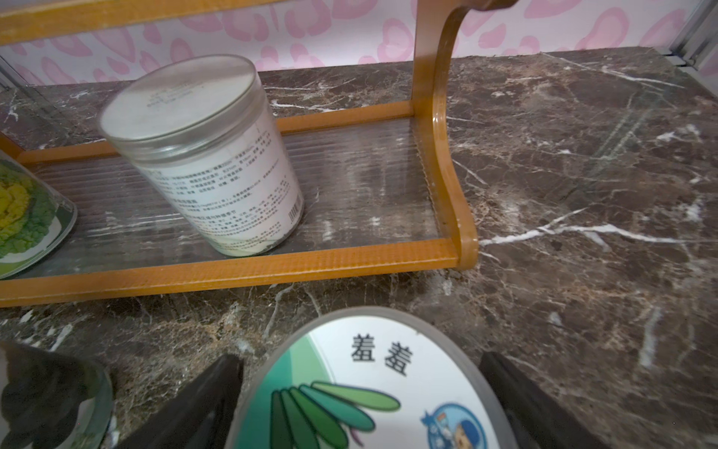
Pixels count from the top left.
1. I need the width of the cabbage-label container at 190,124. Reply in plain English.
The cabbage-label container at 190,124 measures 3 inches across.
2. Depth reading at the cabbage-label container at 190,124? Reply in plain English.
The cabbage-label container at 190,124 lies at roughly 5 inches from the camera.
